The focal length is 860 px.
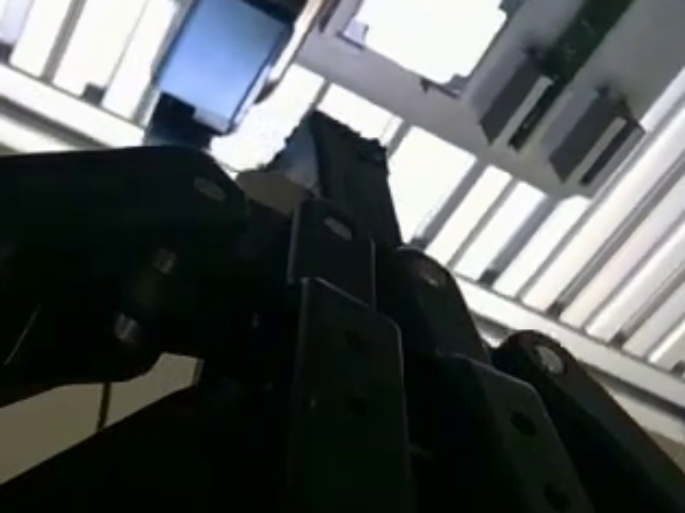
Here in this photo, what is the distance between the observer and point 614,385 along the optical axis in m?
0.456

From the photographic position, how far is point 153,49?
13.33 inches

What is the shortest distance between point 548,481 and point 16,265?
0.056 metres

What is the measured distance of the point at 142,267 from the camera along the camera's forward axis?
9.7 cm

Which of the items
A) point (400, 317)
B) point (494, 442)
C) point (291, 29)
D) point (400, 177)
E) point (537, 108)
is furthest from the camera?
point (400, 177)

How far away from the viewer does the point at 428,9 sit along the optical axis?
1.028ft

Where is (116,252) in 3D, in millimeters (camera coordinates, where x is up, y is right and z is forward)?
(0, -25, 93)

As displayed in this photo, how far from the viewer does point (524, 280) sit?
41.2cm

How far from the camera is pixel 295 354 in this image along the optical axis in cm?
8.5

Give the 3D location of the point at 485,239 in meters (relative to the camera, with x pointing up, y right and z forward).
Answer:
(0.008, 0.065, 0.399)

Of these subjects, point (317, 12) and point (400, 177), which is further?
point (400, 177)

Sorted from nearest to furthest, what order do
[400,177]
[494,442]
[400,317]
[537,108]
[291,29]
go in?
1. [494,442]
2. [400,317]
3. [291,29]
4. [537,108]
5. [400,177]

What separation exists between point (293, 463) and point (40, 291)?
3.6 centimetres

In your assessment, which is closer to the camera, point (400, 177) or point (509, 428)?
point (509, 428)

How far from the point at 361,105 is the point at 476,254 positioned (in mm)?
94

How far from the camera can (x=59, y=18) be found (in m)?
0.330

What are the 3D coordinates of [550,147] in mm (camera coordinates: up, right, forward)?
(46, 86, 360)

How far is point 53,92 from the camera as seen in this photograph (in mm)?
346

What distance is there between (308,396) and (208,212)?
0.103ft

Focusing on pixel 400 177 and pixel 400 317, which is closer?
pixel 400 317

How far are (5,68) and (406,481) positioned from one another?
0.313m

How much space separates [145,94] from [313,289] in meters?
0.275

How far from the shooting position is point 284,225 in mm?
120
